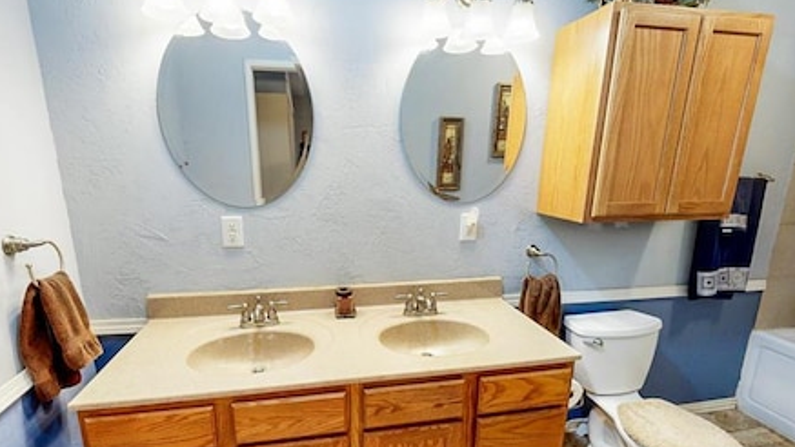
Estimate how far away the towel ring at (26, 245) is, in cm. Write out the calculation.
Edge pixels: (2, 251), (64, 259)
True size ≈ 18.0 cm
Size in the image = sqrt((64 - 2)^2 + (259 - 251)^2) = 63 px
Focal length ≈ 380 px
Distance = focal length * true size / size in the image = 380 * 18.0 / 63 = 108.6 cm
